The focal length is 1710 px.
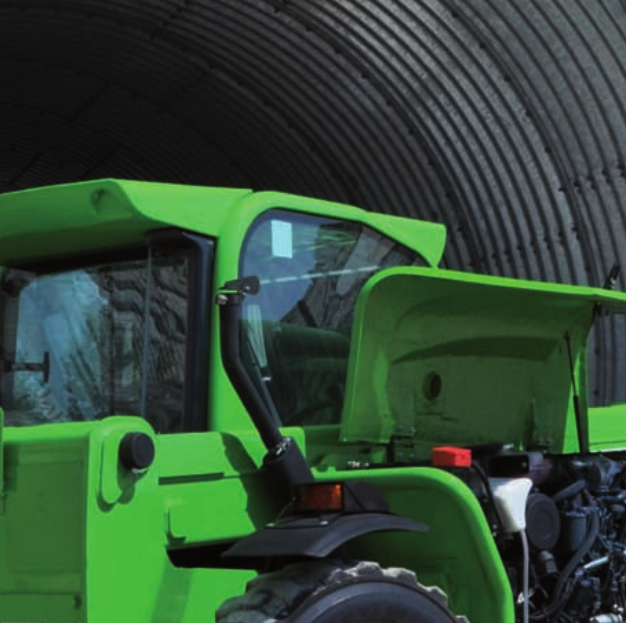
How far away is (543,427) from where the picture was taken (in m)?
6.27

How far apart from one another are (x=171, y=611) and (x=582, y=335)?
6.67ft

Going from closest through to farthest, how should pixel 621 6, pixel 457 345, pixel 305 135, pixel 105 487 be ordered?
pixel 105 487 → pixel 457 345 → pixel 621 6 → pixel 305 135

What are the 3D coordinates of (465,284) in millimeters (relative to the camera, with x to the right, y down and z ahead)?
(502, -89, 5615)

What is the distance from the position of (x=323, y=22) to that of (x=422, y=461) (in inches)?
225

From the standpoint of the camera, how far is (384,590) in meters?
5.05

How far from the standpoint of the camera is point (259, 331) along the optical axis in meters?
5.47

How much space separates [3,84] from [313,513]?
33.3 ft

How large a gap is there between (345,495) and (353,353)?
1.69ft

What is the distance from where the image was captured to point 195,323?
5278mm

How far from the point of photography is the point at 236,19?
38.0ft

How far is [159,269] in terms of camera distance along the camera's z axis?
5438 millimetres

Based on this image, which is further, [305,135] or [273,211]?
[305,135]

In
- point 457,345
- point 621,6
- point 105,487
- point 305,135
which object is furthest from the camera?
point 305,135

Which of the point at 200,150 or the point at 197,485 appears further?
the point at 200,150

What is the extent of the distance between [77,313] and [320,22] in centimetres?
574

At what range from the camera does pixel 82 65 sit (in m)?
13.8

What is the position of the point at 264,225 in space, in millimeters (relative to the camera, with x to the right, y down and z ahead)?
(-155, -275, 5453)

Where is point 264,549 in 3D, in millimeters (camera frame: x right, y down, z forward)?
(-140, 684, 4923)

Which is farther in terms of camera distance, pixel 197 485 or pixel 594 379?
pixel 594 379

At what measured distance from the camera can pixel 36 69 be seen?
1408 centimetres

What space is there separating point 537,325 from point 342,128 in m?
6.10

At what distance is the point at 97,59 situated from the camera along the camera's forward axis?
44.4 ft
